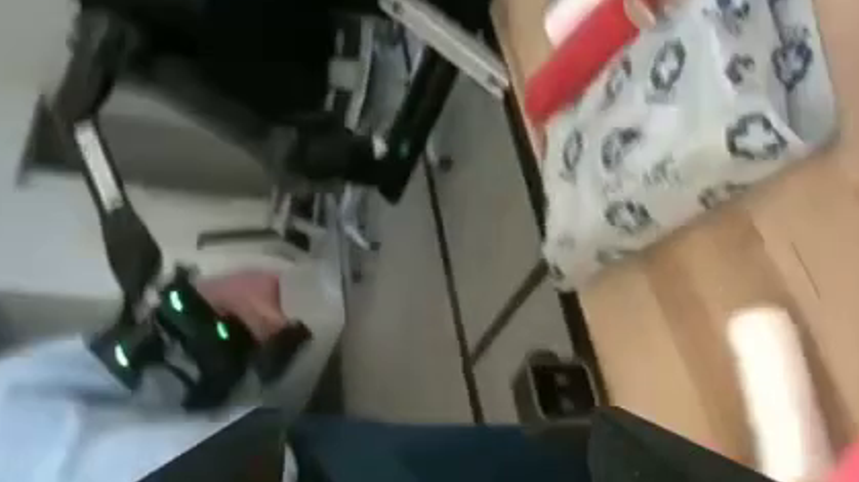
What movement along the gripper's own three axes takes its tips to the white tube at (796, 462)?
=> Right 16.0 centimeters, down 9.3 centimeters, forward 14.6 centimeters.
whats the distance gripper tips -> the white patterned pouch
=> 27.6 centimeters.
